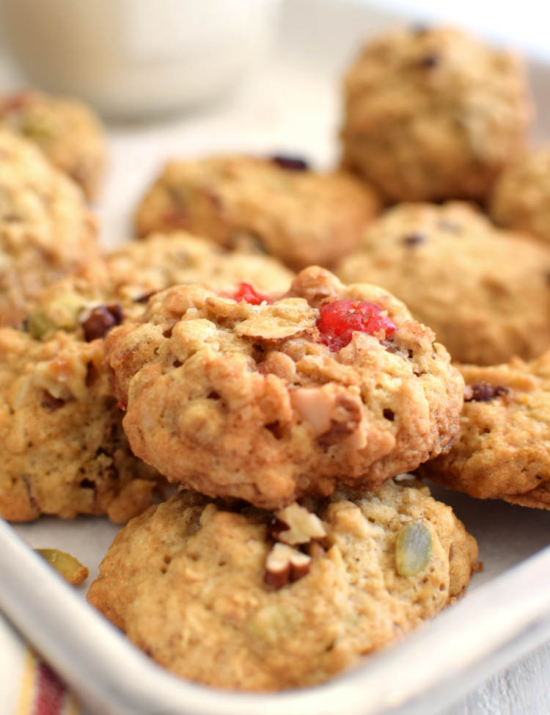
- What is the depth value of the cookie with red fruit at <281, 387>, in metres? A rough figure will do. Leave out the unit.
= 0.20
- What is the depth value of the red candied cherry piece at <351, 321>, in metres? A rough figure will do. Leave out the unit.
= 0.22
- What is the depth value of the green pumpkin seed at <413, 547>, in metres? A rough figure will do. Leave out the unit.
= 0.21
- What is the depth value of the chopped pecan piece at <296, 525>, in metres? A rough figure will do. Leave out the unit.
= 0.20
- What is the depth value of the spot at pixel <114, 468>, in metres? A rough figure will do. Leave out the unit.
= 0.24
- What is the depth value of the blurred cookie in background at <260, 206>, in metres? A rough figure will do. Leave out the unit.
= 0.34
